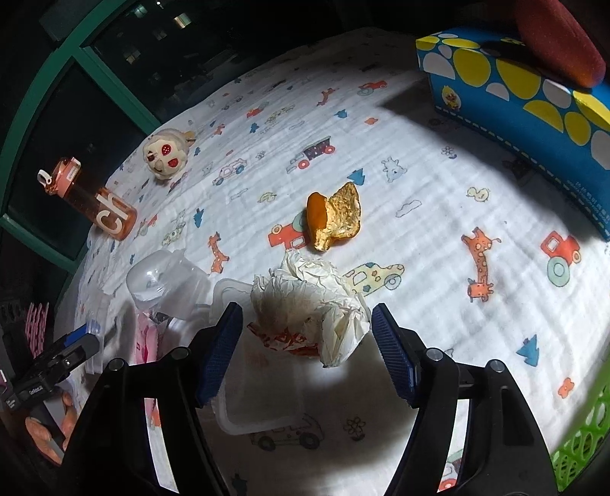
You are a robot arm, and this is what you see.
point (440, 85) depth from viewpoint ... 15.3 centimetres
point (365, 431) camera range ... 10.1 centimetres
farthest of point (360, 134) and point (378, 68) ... point (378, 68)
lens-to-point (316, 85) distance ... 31.5 centimetres
